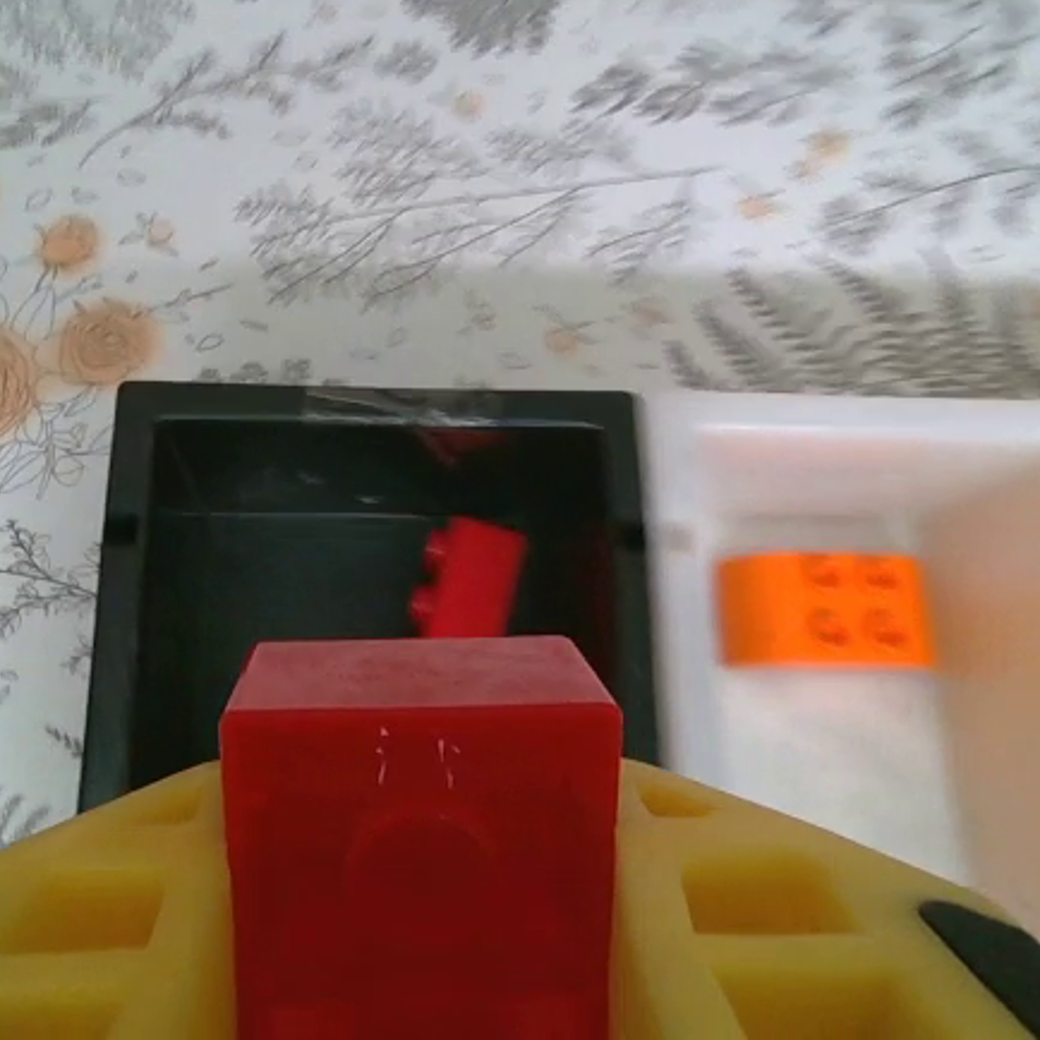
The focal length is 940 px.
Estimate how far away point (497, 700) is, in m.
0.07
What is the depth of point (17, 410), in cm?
28.9
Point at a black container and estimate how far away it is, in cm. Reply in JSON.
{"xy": [274, 511], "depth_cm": 27.7}
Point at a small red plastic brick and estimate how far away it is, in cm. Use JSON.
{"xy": [422, 787], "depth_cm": 6.9}
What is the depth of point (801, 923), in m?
0.06
